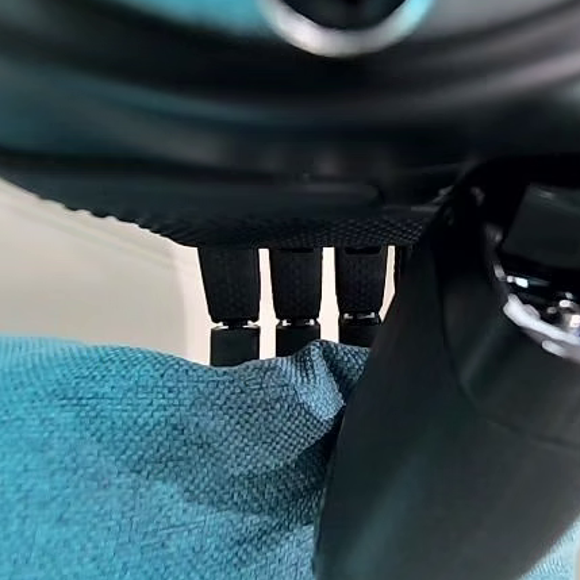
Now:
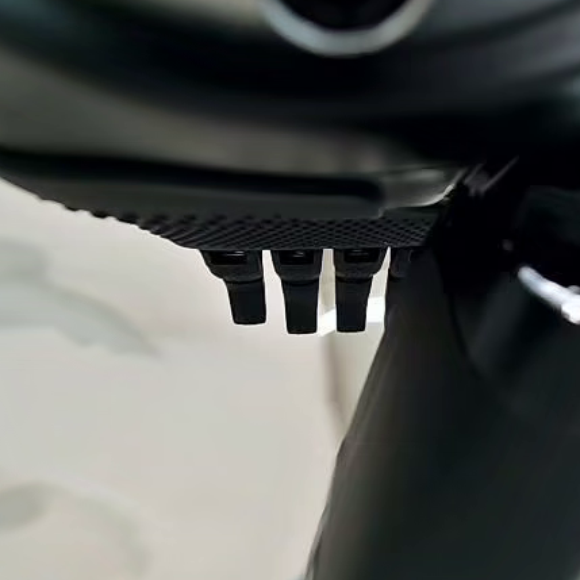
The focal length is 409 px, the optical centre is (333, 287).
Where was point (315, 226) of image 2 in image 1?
on the gripper
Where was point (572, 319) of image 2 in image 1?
moved
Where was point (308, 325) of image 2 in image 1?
on the gripper
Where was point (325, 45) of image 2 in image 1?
moved
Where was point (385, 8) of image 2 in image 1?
on the gripper
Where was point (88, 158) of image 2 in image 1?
on the gripper
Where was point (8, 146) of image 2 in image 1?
on the gripper
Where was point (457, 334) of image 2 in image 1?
on the gripper
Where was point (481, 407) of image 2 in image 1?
on the gripper
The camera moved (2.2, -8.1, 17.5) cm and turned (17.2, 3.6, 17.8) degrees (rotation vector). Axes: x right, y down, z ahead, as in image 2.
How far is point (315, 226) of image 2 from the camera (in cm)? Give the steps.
In image 1: it moves with the camera, so can't triangulate
Depth by eye ~ 8.7 cm
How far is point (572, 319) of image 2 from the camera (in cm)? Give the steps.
In image 1: it moved, so can't triangulate
Depth by eye ~ 6.2 cm
